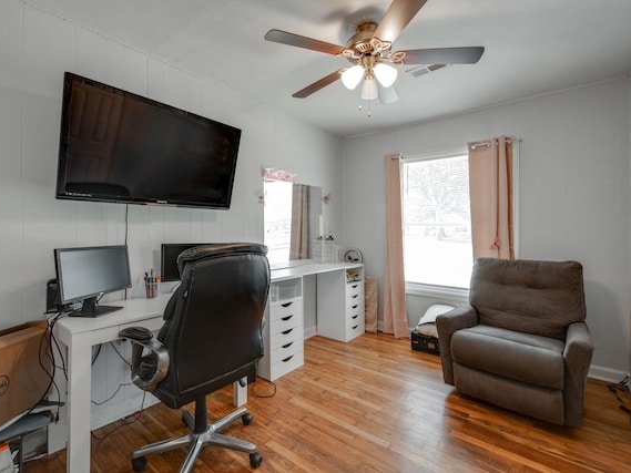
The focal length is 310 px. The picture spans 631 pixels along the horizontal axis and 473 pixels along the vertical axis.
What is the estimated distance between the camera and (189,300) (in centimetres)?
135

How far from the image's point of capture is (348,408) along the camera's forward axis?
2.19 metres

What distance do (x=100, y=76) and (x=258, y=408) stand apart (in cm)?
245

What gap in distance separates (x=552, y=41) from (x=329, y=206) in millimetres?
2564

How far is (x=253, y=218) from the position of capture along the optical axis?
9.79 feet

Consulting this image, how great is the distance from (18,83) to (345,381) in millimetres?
2893

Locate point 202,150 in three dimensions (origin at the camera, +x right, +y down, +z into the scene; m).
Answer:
(-0.83, -0.64, 2.32)

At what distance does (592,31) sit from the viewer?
1.93 m

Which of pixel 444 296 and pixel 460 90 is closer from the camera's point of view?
pixel 460 90

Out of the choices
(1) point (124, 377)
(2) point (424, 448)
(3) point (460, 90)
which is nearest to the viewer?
(2) point (424, 448)

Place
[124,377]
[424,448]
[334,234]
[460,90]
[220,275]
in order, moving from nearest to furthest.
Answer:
[220,275] → [424,448] → [124,377] → [460,90] → [334,234]

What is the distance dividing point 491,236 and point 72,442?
11.1ft

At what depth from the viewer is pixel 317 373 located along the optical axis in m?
2.72

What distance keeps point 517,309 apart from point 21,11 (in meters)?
3.78

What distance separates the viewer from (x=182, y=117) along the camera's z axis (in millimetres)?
2139

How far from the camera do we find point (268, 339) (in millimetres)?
2595

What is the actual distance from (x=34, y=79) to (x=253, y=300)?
1.77 metres

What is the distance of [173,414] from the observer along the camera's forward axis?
2.17m

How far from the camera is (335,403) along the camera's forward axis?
2.25 meters

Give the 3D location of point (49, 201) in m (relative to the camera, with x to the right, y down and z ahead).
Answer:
(-1.54, -0.21, 1.84)

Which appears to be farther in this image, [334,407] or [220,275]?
[334,407]

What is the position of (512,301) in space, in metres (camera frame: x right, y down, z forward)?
(1.61, 0.53, 2.50)

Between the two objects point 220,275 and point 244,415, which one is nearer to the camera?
point 220,275
